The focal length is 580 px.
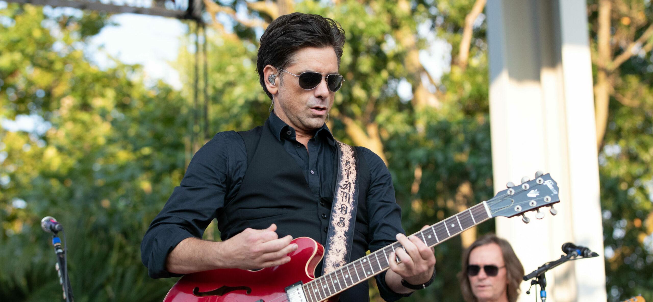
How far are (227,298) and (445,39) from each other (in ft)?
35.0

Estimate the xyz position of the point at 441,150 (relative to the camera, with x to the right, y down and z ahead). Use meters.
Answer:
(1.85, -0.01, 9.34)

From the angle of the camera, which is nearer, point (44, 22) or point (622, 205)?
point (622, 205)

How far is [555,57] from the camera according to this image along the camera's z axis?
13.3ft

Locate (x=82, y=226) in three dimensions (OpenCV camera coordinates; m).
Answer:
(-2.32, 0.72, 5.54)

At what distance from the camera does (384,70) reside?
1088 cm

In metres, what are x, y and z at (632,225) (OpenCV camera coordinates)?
(5.18, 1.27, 9.85)

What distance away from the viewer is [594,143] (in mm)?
3734

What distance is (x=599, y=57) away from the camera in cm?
1062

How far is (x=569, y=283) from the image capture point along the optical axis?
12.4 feet

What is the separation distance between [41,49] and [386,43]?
8.59 m

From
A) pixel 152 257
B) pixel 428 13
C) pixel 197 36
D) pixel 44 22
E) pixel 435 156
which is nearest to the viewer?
pixel 152 257

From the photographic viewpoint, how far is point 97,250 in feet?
17.2

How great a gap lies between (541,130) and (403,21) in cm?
706

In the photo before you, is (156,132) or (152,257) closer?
(152,257)

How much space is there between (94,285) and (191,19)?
9.30ft

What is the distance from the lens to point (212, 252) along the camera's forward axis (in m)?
1.91

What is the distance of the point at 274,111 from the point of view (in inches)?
97.8

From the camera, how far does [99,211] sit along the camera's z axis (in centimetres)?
915

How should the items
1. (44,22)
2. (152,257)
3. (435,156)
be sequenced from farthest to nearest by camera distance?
(44,22) → (435,156) → (152,257)

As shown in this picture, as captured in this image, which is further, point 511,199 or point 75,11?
point 75,11

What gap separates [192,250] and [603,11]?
422 inches

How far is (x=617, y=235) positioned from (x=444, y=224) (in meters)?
9.09
